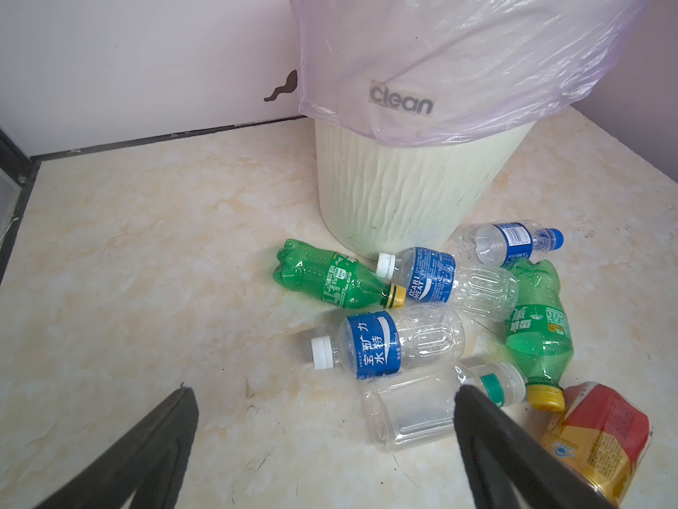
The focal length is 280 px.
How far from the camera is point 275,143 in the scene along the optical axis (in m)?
0.534

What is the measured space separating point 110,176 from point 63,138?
138mm

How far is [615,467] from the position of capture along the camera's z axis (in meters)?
0.261

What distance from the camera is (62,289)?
350 millimetres

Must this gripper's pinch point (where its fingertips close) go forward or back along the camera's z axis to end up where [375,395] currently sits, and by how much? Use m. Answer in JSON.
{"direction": "forward", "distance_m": 0.177}

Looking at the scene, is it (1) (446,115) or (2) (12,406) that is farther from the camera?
(2) (12,406)

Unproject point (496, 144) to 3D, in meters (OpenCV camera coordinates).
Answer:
(0.136, -0.089, 0.252)

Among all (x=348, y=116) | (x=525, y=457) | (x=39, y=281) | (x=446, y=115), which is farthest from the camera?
(x=39, y=281)

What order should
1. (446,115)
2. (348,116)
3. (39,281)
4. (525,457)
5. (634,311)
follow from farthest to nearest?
(634,311)
(39,281)
(348,116)
(446,115)
(525,457)

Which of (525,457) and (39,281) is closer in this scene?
(525,457)

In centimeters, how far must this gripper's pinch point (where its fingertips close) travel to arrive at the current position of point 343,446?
24.2

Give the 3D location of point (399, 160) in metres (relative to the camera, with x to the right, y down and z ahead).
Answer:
(0.054, -0.081, 0.261)

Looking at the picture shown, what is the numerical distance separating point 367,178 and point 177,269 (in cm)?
28.2

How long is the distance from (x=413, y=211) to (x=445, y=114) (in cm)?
11.4

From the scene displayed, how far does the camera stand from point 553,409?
304mm

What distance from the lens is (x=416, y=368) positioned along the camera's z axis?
0.297 meters

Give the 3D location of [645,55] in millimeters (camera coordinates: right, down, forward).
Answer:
(630, -385, 608)

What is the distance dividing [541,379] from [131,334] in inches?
18.17

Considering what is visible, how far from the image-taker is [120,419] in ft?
0.944

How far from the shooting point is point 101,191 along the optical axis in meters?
0.438

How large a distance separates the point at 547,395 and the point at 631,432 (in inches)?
2.41

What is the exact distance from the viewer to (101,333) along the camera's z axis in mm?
328

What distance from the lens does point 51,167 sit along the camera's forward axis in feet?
1.493

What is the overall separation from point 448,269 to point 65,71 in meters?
0.638

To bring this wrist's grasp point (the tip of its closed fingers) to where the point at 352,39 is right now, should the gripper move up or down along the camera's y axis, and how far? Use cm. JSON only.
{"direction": "up", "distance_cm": 18.7}

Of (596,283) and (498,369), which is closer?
(498,369)

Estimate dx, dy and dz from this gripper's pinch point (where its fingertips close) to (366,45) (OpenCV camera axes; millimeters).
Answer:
(25, -182, 97)
